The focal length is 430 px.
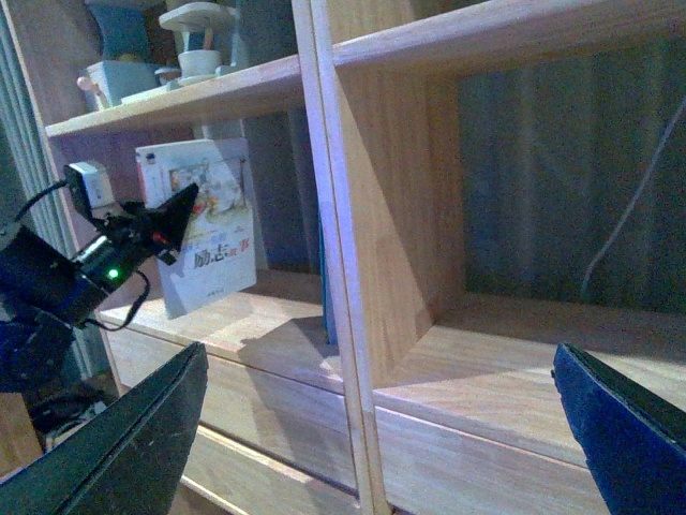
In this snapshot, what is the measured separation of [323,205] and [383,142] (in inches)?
3.76

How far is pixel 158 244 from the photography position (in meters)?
0.462

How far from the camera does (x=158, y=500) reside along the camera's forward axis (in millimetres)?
79

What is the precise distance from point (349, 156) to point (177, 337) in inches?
17.12

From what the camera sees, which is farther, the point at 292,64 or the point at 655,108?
the point at 655,108

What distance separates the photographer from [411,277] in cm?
52.1

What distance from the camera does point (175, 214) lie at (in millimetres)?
466

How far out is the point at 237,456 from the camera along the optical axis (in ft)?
2.189

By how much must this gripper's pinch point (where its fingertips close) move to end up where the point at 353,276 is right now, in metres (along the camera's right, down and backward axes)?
(0.002, -0.009, -0.327)

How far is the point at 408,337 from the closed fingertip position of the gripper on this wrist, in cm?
44.3

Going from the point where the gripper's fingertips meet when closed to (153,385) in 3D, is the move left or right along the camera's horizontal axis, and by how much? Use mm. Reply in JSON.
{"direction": "left", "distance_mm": 44}

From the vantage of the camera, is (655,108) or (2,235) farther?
(655,108)

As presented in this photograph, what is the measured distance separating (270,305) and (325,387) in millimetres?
270

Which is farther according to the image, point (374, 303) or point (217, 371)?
point (217, 371)

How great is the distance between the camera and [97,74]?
67.7cm

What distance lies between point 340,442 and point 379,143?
0.353 metres

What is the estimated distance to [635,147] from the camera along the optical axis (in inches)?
22.00

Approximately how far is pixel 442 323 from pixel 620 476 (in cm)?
52.7

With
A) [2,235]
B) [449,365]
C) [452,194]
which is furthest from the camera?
[452,194]

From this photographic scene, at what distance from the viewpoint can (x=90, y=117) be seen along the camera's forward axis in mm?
613

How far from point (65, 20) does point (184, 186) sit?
47.3 centimetres

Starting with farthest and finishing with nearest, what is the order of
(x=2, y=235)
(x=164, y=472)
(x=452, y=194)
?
(x=452, y=194)
(x=2, y=235)
(x=164, y=472)

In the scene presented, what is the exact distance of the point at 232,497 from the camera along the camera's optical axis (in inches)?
28.35

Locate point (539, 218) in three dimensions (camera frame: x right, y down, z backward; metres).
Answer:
(0.303, -0.068, -0.657)

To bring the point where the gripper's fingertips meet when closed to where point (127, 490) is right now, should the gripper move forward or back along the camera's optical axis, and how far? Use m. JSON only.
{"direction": "back", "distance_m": 0.031}

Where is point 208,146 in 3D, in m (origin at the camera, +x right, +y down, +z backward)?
(-0.154, -0.133, -0.488)

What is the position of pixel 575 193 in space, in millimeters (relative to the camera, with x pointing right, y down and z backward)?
(338, -100, -618)
